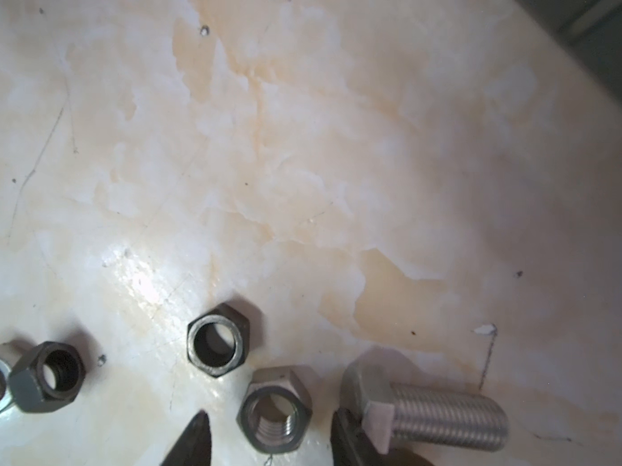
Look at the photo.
Which way should the wrist camera pan, right or left, to push the silver screw located at (438, 416) out of the image soonest? Left.
Would a small leftward step of the gripper, as seen by the wrist camera, shrink its side-to-side gap to the silver screw located at (438, 416)? No.
